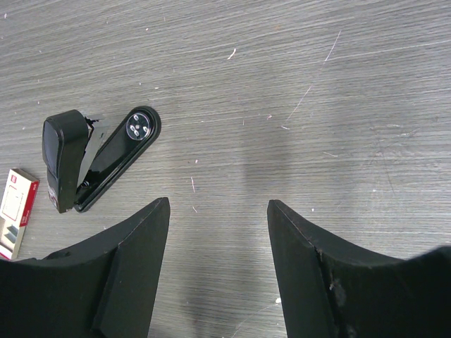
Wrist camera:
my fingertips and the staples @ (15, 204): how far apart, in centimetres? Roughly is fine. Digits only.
34
